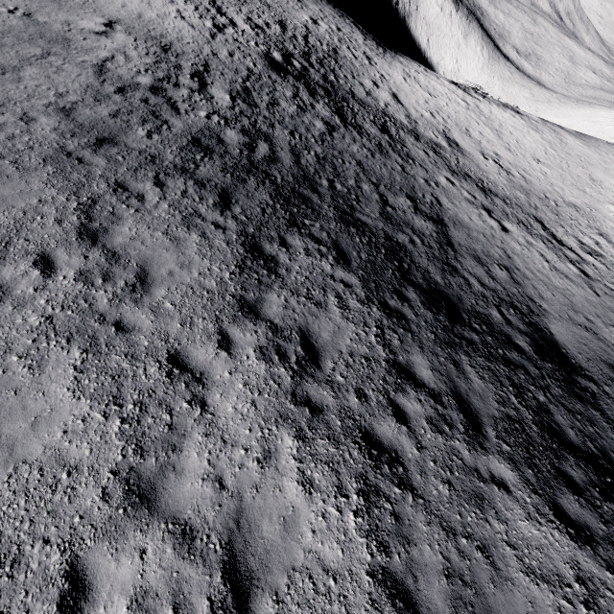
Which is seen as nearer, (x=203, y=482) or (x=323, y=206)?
(x=203, y=482)

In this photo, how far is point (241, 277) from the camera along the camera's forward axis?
8.00 m

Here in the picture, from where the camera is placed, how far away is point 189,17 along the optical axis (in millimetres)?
18750

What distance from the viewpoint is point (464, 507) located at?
573 centimetres

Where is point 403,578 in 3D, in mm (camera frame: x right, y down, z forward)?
(1472, 4138, 4688)

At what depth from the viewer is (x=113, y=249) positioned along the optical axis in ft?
23.7

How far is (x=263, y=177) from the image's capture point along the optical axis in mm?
11570

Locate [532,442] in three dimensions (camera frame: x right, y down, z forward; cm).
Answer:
(539, 324, 732)

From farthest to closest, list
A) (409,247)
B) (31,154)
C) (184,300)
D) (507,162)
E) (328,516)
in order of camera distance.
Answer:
1. (507,162)
2. (409,247)
3. (31,154)
4. (184,300)
5. (328,516)

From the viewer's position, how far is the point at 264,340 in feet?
23.0

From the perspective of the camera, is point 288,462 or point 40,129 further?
point 40,129

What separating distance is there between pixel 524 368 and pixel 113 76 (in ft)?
59.8

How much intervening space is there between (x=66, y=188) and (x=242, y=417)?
24.4 feet

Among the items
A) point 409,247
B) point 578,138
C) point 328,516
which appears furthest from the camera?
point 578,138

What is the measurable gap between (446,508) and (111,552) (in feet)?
17.7

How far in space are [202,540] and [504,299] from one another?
12466mm

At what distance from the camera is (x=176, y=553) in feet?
13.8

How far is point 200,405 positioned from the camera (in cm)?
563

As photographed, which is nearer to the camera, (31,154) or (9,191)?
(9,191)

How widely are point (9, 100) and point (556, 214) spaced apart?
29.3 m

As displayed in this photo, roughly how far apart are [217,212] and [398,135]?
17331 millimetres

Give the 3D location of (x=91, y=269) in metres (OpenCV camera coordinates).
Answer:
(-4.70, -0.83, 6.70)

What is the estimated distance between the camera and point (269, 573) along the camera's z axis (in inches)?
170
